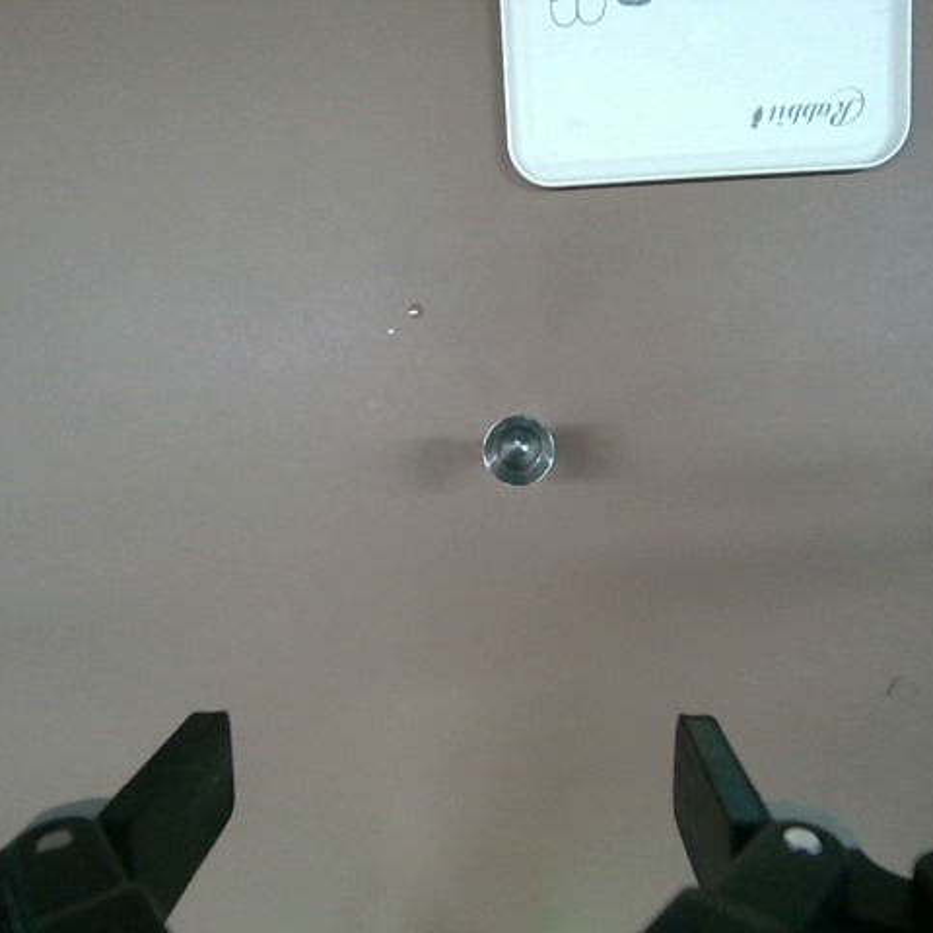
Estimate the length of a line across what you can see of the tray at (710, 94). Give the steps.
Real span ~ 31.4 cm
Opposite edges: (504, 94), (912, 94)
Apparent span = 912 - 504 = 408 px
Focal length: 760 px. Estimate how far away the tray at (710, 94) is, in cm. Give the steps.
Distance = focal length * real span / apparent span = 760 * 31.4 / 408 = 58.5 cm
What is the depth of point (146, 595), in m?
0.639
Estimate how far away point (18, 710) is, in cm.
65.5
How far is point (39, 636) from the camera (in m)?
0.646
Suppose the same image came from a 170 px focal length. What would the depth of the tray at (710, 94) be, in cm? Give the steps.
Distance = focal length * real span / apparent span = 170 * 31.4 / 408 = 13.1 cm
